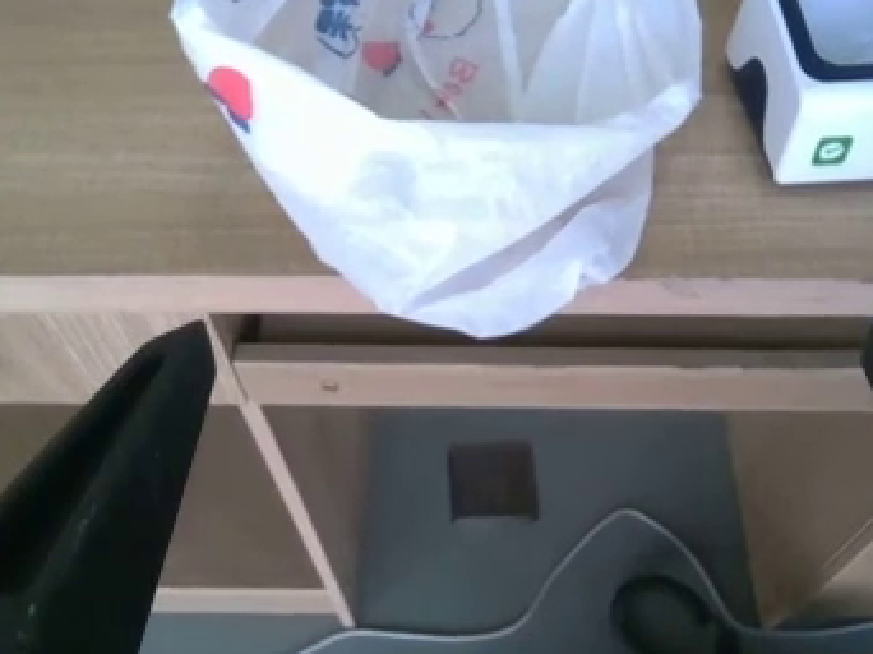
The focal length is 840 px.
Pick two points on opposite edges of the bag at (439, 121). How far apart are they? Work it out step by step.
True span ≈ 22.2 cm
Edges: (231, 121), (682, 121)
Apparent span = 682 − 231 = 451 px
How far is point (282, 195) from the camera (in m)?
0.372
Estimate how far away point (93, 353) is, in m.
0.498
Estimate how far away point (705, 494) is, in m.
1.110
